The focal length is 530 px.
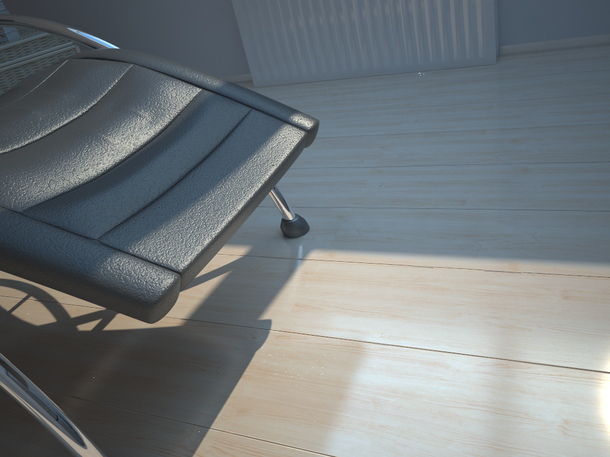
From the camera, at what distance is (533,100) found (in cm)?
184

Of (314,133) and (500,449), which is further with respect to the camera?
(314,133)

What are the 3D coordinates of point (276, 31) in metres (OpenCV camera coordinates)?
(-0.14, -0.95, 2.56)

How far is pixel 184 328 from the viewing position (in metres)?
1.18

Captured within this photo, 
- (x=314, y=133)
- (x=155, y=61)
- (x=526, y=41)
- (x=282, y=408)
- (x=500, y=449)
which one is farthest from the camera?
(x=526, y=41)

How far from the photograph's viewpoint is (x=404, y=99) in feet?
7.02

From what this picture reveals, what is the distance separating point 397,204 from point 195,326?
0.63 meters

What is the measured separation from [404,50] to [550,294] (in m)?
1.64

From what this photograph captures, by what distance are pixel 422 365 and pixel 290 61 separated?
6.57 feet

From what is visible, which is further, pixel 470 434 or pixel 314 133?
pixel 314 133

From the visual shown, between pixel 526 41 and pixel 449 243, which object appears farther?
pixel 526 41

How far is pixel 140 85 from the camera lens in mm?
1125

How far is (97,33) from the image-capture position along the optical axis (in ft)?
10.2

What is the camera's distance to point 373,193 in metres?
1.52

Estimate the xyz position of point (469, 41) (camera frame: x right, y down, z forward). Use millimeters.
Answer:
(703, -797, 2254)

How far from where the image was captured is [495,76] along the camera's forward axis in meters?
2.14

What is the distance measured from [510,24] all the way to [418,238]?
1470 millimetres

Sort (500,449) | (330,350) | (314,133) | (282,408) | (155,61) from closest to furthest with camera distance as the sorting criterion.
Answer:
(500,449)
(282,408)
(330,350)
(314,133)
(155,61)

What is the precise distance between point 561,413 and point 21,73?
2.47 meters

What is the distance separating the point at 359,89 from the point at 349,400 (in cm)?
173

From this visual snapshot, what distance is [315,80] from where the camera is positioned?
2.62 metres

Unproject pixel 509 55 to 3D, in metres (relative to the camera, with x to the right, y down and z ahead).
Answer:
(0.90, -0.76, 2.32)

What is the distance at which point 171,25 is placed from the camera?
290 centimetres
